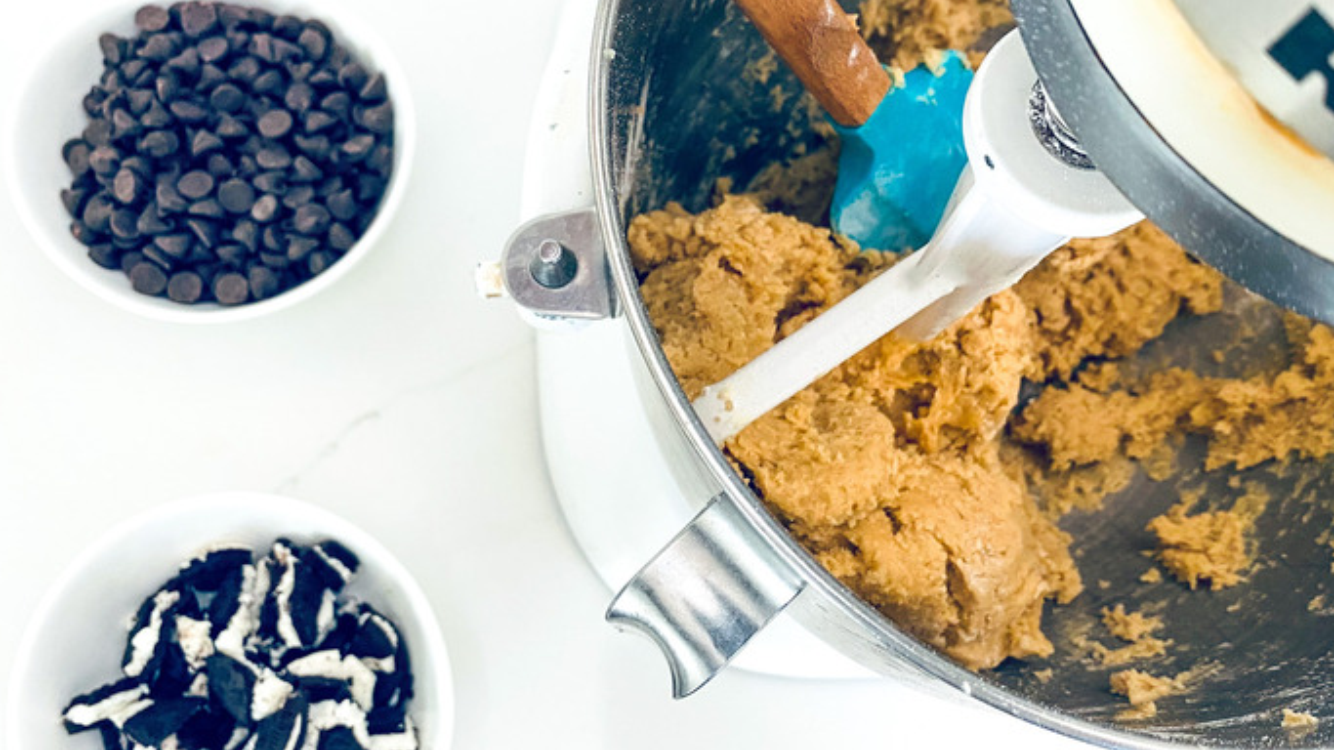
farther item, the mixing bowl handle at (706,594) vs the small white bowl of chocolate chips at (211,153) - The small white bowl of chocolate chips
the point at (143,20) distance from viewpoint - 0.538m
distance between the spatula head at (903,161) and the small white bowl of chocolate chips at (211,153) - 0.219m
distance from camera to the white ceramic bowl at (67,122) - 0.543m
